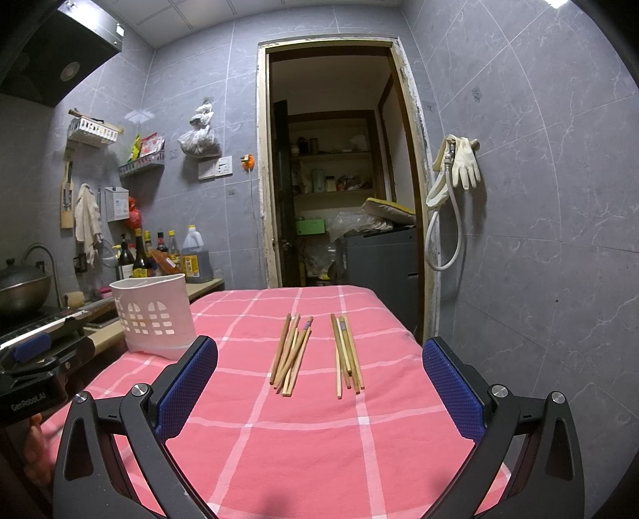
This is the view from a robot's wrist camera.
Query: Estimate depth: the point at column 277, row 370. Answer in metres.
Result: 0.303
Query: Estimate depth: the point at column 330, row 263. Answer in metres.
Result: 2.281
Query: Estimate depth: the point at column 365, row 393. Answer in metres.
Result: 0.233
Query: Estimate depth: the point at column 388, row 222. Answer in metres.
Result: 1.478
